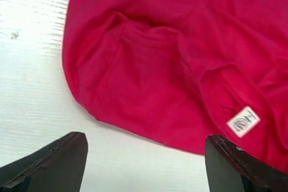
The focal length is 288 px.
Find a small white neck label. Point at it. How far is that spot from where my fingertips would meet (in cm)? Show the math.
Where the fingertips would meet: pixel (144, 139), depth: about 14.9 cm
Small white neck label: pixel (243, 121), depth: about 34.1 cm
Forward = object depth - fingertip depth = 34.1 - 14.9 = 19.2 cm
Right of the fingertips: about 11.1 cm
Down from the fingertips: about 0.2 cm
Total distance = sqrt(forward^2 + right^2 + down^2) = sqrt(19.2^2 + 11.1^2 + 0.2^2) = 22.2 cm
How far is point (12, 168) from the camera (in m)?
0.093
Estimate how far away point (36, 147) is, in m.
0.291
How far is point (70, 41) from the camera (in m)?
0.273
